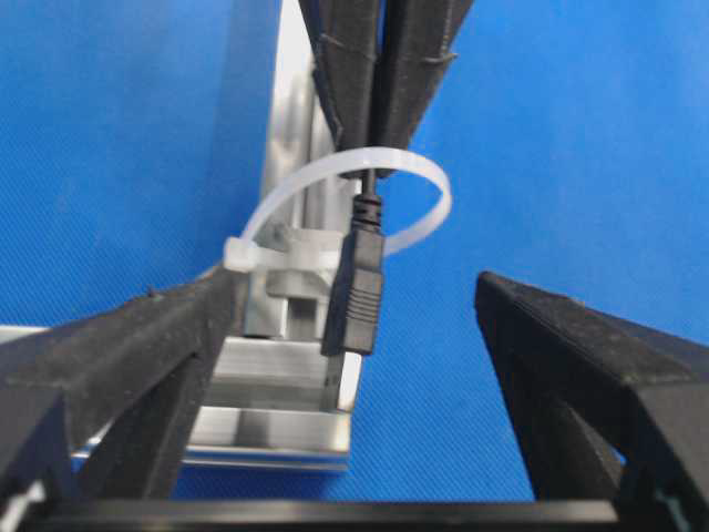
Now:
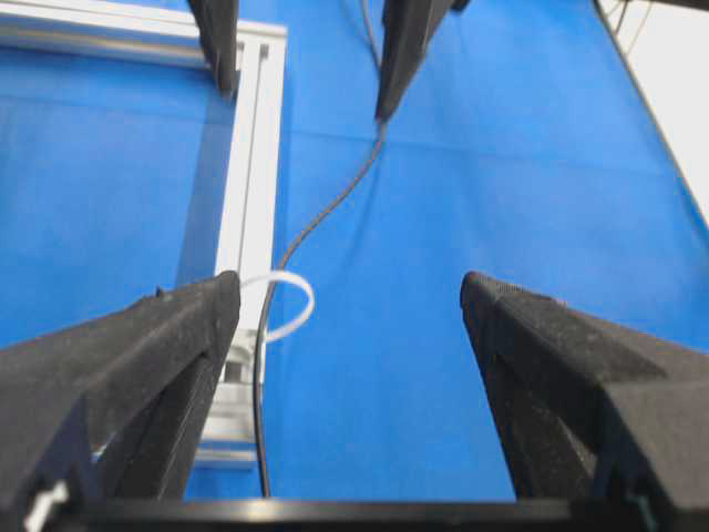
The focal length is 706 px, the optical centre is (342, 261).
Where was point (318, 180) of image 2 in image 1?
out of view
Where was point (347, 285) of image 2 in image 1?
[497, 129]
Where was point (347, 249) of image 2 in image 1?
[496, 64]
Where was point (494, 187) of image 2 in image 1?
out of view
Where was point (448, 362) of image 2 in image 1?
[676, 269]
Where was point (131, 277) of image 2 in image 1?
[141, 128]
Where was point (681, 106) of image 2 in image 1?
out of view
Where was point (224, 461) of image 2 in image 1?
[293, 469]
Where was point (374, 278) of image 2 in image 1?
[544, 115]
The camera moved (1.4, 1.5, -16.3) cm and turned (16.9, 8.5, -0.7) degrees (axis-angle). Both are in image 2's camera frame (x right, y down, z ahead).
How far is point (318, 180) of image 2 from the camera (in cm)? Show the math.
In image 1: out of view, so can't triangulate
Depth: about 47.8 cm
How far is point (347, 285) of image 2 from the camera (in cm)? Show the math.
In image 1: (497, 129)
Lens distortion: small
Corrected for the turn = (497, 129) rotated by (-16.9, -8.5, 0.7) degrees = (388, 341)
Shift in y = 341 - 285 = 56 px
Pixels from centre = 341 - 261 = 80 px
Depth = (focal length * move down - pixels from centre * move ahead) / shift = (706 * 1.5 - 80 * (-16.3)) / 56 = (1059 - (-1304)) / 56 = 2363 / 56 = 42.2 cm
